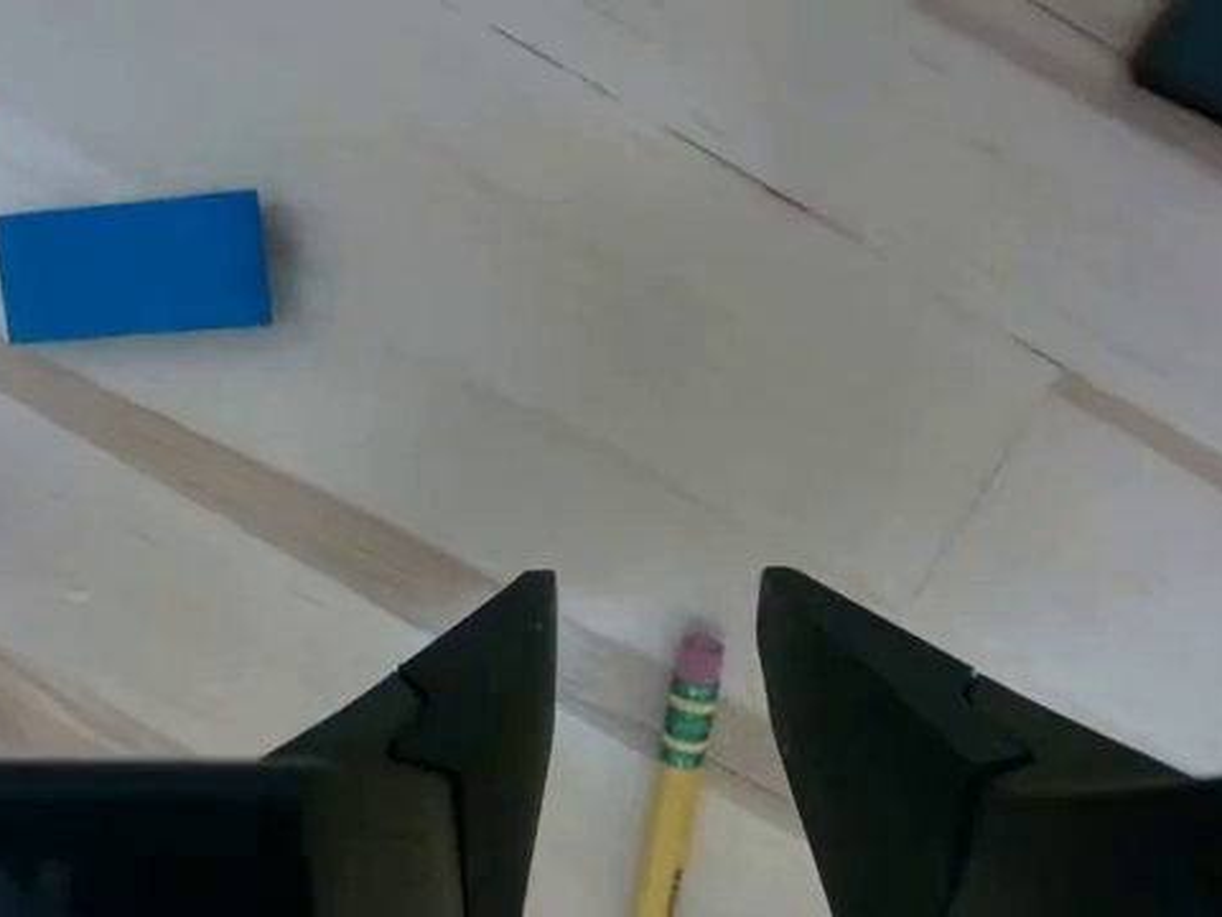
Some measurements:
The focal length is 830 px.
### The blue eraser less wide than 1 centimeter?
no

### How far does the camera sit from the blue eraser? Round it.
Roughly 13 centimeters.

